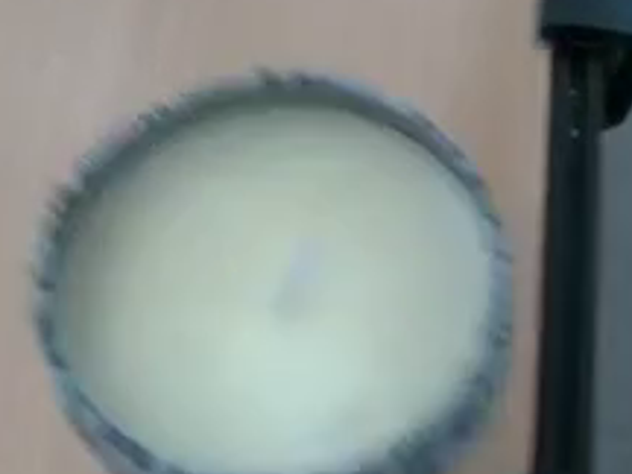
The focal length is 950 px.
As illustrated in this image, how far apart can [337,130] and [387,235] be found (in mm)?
17

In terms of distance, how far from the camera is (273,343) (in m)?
0.13

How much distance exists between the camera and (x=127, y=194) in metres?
0.13

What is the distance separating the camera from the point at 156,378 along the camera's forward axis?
0.412 feet

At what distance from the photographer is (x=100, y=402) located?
4.89 inches

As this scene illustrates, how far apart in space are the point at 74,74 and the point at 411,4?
0.209 ft

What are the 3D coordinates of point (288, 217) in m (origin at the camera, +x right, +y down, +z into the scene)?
(-0.003, -0.002, 0.135)

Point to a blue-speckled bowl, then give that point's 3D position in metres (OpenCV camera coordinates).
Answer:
[276, 296], at (-0.005, 0.008, 0.131)

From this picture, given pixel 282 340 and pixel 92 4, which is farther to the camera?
pixel 92 4

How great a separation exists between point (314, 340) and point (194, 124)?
0.04 m

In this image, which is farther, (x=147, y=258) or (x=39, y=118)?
(x=39, y=118)

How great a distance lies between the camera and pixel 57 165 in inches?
6.83

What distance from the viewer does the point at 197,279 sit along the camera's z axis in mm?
132

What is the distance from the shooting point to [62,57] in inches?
7.29

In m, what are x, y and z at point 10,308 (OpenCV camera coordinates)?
(-0.049, 0.012, 0.161)

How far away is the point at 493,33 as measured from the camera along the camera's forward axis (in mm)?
183

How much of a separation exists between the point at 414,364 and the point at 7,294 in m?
0.07

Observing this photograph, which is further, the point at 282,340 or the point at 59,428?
the point at 59,428
